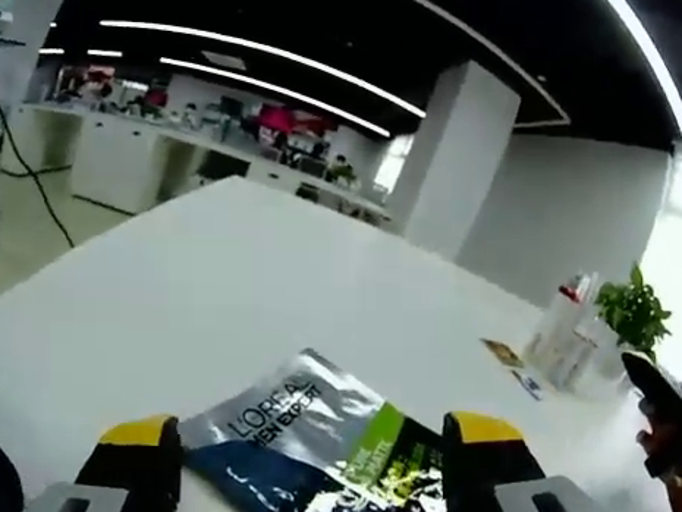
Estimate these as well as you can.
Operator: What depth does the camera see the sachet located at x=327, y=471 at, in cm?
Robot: It's about 12 cm away.
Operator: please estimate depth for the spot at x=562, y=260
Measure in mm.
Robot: Estimated at 2439 mm.
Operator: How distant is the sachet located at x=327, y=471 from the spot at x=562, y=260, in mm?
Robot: I get 3164 mm.
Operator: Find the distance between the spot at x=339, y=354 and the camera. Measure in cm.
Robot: Approximately 23 cm.
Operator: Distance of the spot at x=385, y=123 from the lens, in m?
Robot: It's about 5.37 m away.
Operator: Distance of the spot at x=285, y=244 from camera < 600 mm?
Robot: yes
